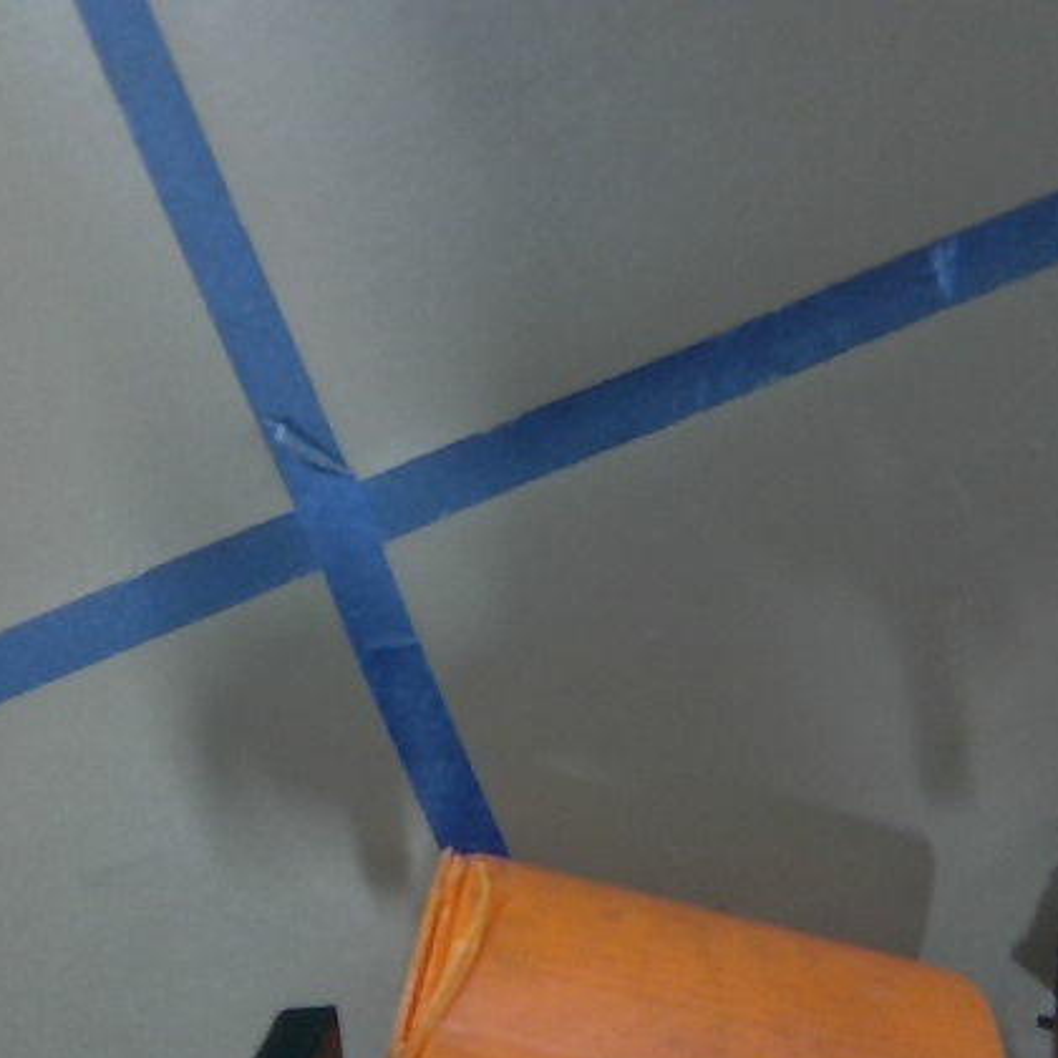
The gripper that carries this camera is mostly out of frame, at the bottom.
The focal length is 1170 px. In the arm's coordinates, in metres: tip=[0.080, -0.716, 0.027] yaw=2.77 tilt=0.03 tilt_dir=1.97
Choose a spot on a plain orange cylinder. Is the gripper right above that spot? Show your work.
Plain orange cylinder: at (605, 1046)
Where the gripper would land: (688, 1026)
Offset right in the picture ≈ -0.012 m
Offset up in the picture ≈ 0.003 m
Picture right, in the arm's axes = (cos(yaw), sin(yaw)) = (cos(2.77), sin(2.77)) = (-0.932, 0.363)
Picture up, in the arm's axes = (-sin(yaw), cos(yaw)) = (-0.363, -0.932)
Move = offset right · picture right + offset up · picture up = -0.012 · (-0.932, 0.363) + 0.003 · (-0.363, -0.932) = (0.010, -0.007) m
Target = tip + move = (0.080, -0.716) + (0.010, -0.007) = (0.090, -0.723) m
Length of the move = √(0.010² + (-0.007)²) = 0.012 m
Lined up (within 0.02 m)? 0.012 < 0.02, so yes
